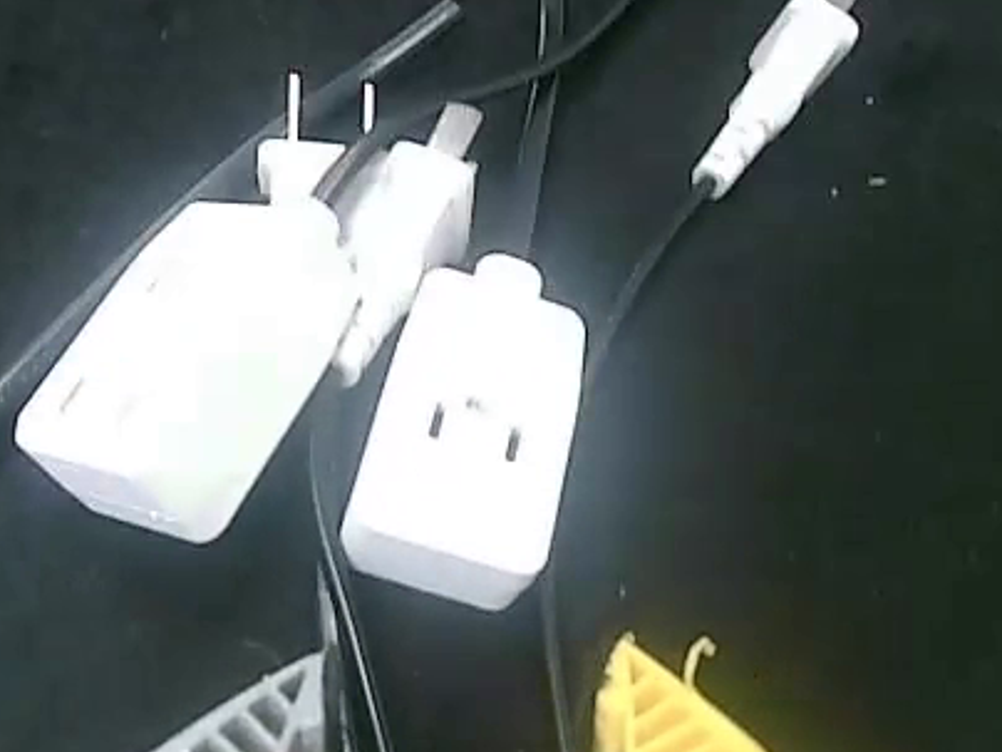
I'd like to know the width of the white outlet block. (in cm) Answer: About 3 cm
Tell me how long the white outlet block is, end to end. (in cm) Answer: About 6 cm
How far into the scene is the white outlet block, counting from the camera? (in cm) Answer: About 17 cm
